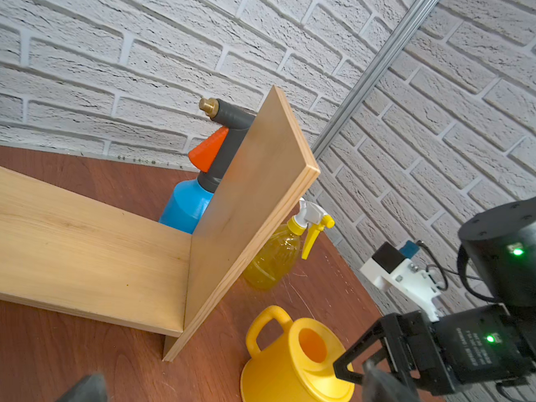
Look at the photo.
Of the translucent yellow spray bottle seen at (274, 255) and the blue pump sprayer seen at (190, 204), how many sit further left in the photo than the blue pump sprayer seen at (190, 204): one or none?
none
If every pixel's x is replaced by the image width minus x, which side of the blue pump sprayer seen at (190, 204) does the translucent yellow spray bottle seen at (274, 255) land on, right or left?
left
